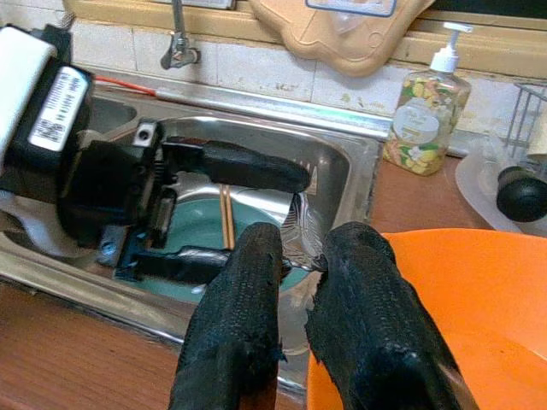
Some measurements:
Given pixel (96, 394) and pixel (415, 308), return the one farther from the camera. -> Pixel (96, 394) is deeper.
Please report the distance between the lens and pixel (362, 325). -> Roughly 6.2 cm.
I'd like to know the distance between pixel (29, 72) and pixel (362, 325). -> Best guess: 12.8 cm.
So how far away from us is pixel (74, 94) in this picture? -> Somewhere near 12.1 cm.
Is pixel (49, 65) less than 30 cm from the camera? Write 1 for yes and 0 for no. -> 1
